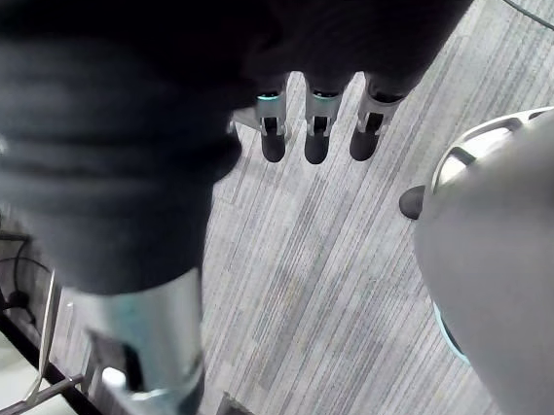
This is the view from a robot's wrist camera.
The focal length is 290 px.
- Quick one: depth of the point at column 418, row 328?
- I'd estimate 57.0 centimetres.
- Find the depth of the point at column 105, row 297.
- 6.4 centimetres.
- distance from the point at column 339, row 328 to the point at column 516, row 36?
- 61.1 centimetres or so.
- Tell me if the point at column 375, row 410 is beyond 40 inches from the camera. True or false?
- false
